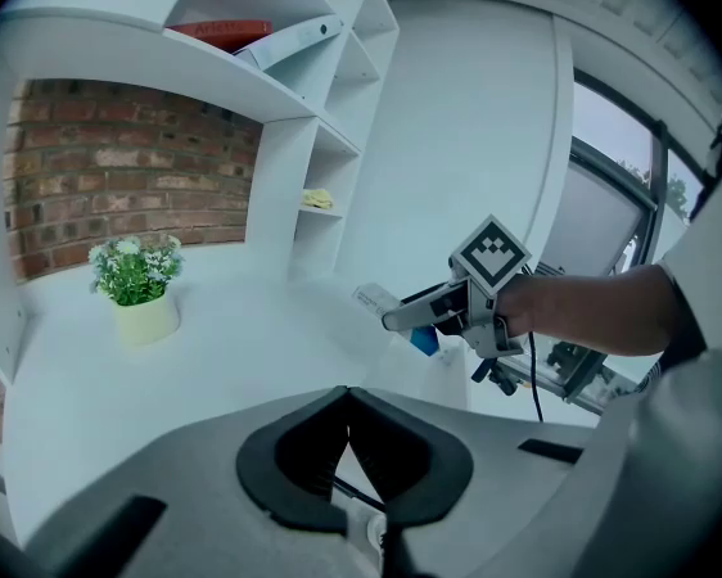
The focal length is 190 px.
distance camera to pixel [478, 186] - 77 centimeters
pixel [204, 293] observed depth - 42 centimeters
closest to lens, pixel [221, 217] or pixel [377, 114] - Pixel [221, 217]
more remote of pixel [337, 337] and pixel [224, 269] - Pixel [224, 269]
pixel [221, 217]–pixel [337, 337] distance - 59 centimeters
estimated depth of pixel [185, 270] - 45 centimeters
